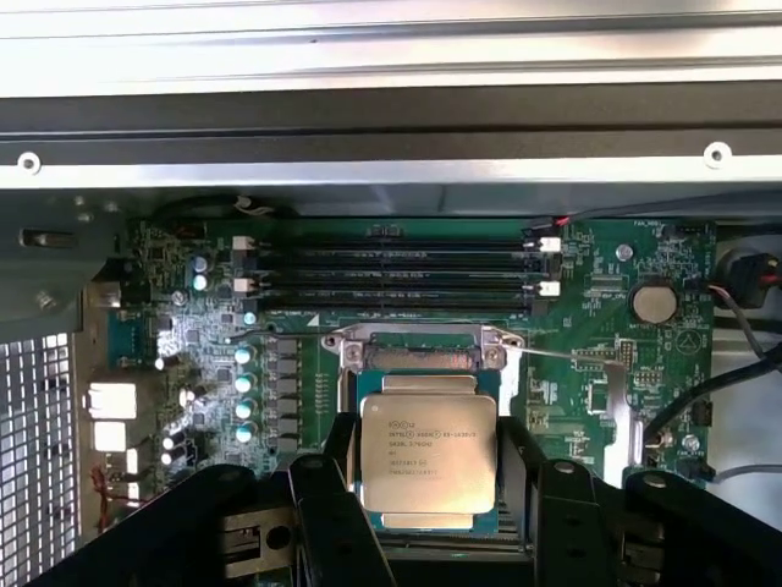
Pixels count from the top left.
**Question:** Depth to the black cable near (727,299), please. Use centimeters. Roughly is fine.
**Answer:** 21 cm.

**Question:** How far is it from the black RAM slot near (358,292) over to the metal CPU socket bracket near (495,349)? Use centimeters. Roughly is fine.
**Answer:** 7 cm.

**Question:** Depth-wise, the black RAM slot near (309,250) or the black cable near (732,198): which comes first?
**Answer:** The black cable.

